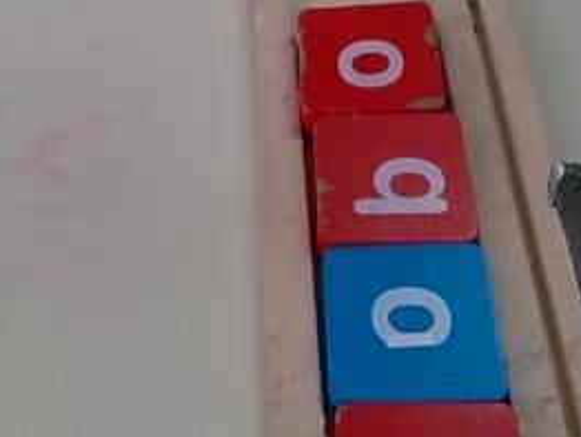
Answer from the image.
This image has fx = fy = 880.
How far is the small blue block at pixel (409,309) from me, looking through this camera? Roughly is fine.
Around 16 cm.
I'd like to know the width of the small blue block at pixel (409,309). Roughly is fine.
3 cm wide.
